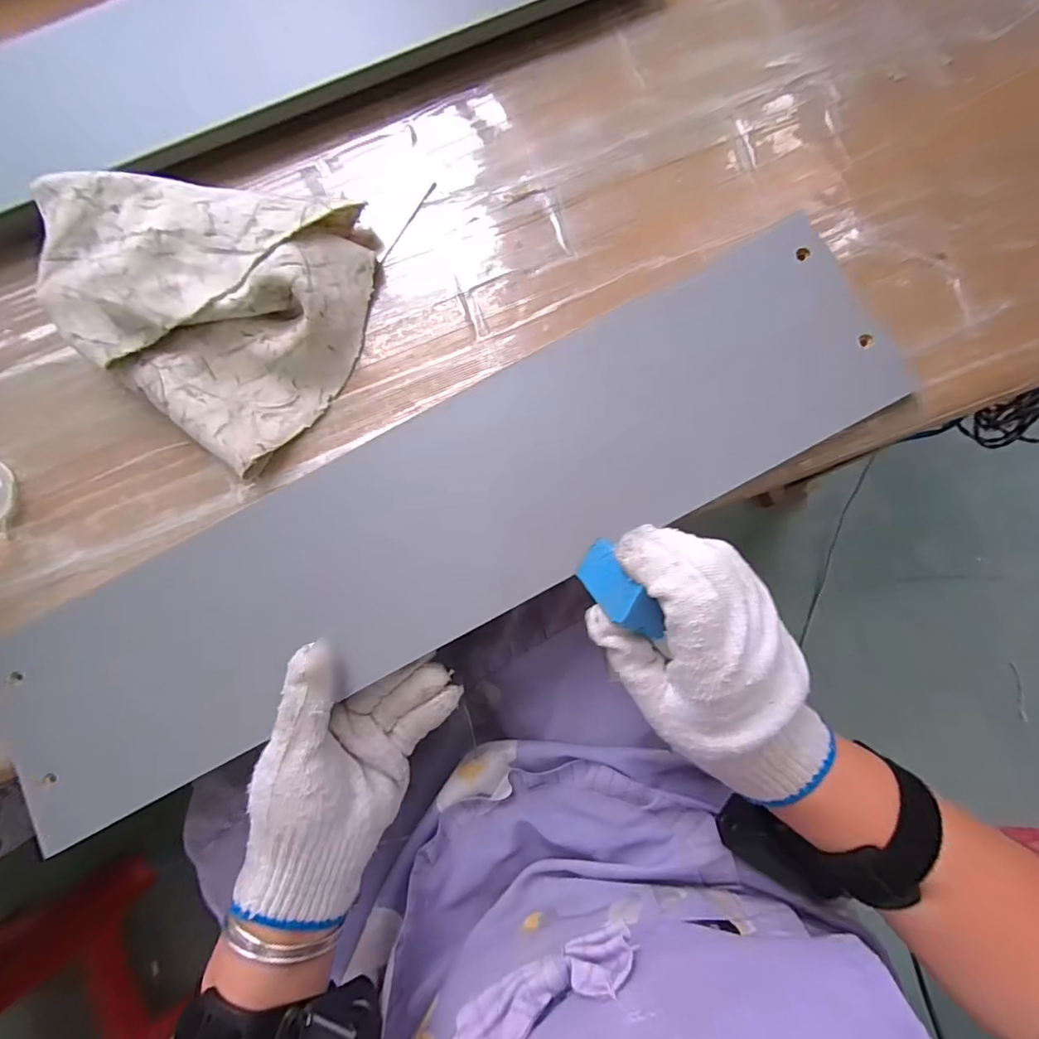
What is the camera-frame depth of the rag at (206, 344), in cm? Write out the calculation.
Edge pixels: (36, 294), (374, 294)
Real span across the line of sight ≈ 21.4 cm
Span in pixels = 374 − 36 = 338 px
Focal length ≈ 500 px
Distance from the camera = focal length × real span / span in pixels = 500 × 21.4 / 338 = 31.7 cm
